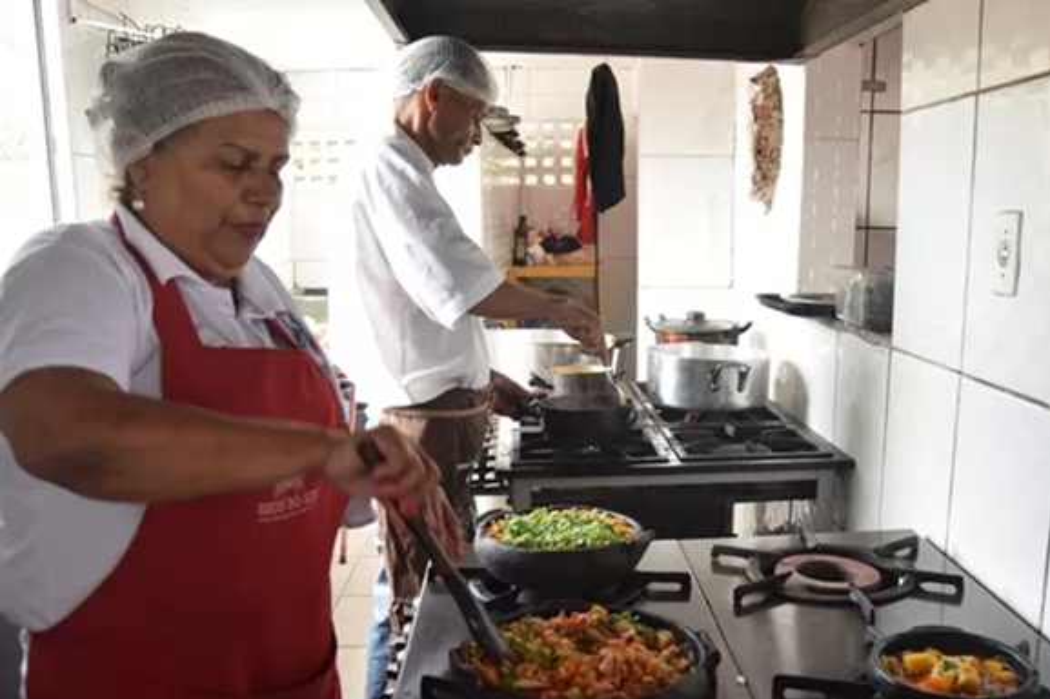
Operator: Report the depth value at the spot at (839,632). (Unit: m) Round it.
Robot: Around 1.9 meters
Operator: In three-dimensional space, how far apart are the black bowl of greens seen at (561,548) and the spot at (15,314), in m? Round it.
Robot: Around 0.8 meters
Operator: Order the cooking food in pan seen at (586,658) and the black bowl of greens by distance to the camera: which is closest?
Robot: The cooking food in pan
